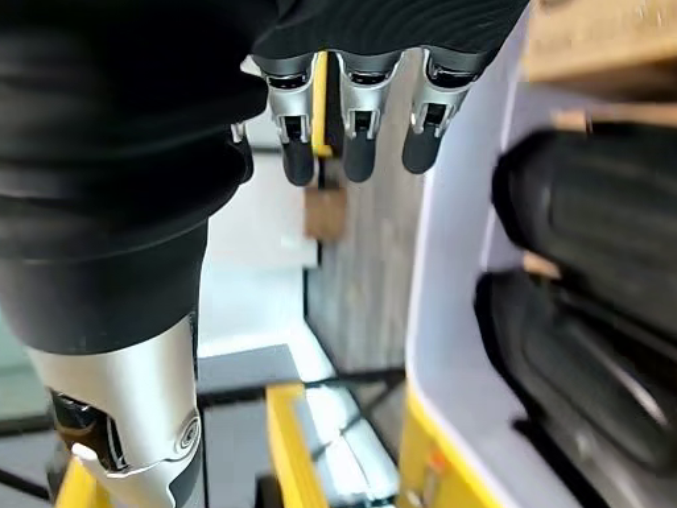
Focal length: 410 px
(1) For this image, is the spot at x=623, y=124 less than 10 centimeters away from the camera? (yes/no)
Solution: No.
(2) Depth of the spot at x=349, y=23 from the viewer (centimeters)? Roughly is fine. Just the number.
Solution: 8
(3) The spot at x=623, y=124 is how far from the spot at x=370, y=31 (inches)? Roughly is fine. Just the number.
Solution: 13
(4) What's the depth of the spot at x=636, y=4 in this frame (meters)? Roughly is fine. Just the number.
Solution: 0.30
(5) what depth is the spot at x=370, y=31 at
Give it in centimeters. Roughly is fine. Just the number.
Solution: 8
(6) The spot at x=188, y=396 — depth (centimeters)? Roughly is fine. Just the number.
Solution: 8
